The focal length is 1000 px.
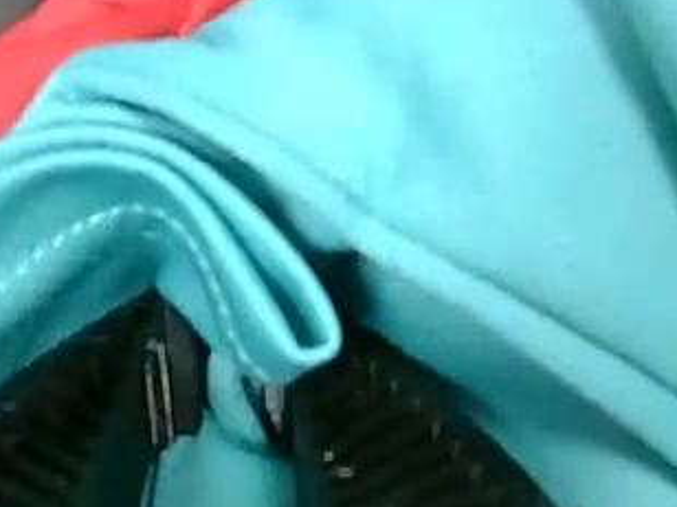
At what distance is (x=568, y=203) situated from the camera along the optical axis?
11.1 cm

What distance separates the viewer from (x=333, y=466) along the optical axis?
3.89 inches

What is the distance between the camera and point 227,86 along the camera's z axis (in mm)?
110

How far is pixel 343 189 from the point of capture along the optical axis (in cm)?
10.9

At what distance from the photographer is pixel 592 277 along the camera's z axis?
0.111m

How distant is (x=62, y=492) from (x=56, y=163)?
36mm

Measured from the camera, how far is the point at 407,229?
0.109 m

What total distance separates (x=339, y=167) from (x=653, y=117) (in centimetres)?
3.5

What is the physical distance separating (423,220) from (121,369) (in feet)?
0.121

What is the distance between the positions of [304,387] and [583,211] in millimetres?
36

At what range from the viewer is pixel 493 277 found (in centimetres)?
10.9

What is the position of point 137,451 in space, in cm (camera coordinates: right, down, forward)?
(-2.3, 2.2, 11.4)

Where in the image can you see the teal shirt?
(614, 187)

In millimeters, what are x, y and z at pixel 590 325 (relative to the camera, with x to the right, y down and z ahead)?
(26, 7, 111)

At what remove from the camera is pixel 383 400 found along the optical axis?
0.109 meters
